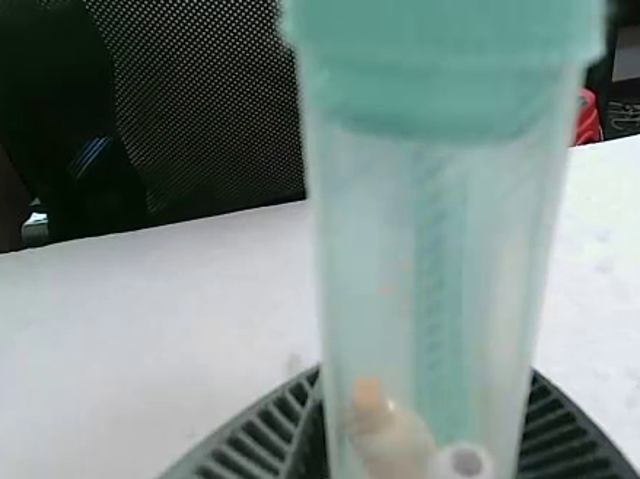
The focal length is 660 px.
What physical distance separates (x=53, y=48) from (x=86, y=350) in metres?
0.288

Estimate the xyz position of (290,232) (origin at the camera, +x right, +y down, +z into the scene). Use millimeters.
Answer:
(-19, -5, 424)

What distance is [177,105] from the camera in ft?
1.989

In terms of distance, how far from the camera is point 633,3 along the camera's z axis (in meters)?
2.070

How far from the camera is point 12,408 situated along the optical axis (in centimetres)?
33.7

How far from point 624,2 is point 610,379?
6.957 ft

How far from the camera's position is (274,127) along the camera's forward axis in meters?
0.635

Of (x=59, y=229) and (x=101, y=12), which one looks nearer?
(x=101, y=12)

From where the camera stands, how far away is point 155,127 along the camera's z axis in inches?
24.64

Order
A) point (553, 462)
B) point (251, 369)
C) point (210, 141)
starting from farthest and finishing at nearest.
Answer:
point (210, 141)
point (251, 369)
point (553, 462)

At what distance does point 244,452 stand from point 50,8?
0.485 m

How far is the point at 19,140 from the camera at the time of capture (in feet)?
2.087

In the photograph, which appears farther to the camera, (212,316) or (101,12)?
(101,12)

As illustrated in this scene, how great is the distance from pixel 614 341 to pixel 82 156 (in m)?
0.515

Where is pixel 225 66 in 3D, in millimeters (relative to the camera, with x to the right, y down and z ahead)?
(-80, -148, 577)

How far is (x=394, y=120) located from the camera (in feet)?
0.254

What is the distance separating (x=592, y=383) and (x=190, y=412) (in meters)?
0.193

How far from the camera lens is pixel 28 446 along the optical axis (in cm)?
31.2

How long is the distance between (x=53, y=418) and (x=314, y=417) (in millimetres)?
250

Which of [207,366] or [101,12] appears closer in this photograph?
[207,366]

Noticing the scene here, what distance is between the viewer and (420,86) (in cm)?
7.4

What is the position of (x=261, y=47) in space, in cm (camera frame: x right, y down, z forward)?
(-4.9, -16.2, 56.6)

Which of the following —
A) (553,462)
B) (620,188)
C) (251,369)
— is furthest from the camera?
(620,188)
